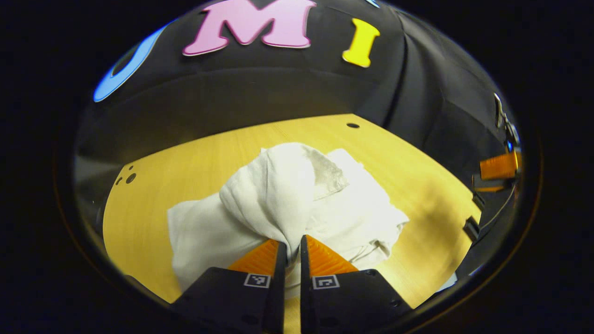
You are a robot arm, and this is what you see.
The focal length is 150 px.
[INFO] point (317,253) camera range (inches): 4
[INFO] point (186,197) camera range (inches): 9
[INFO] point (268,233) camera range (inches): 5
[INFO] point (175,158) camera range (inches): 13
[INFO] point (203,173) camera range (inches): 11
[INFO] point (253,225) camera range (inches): 5
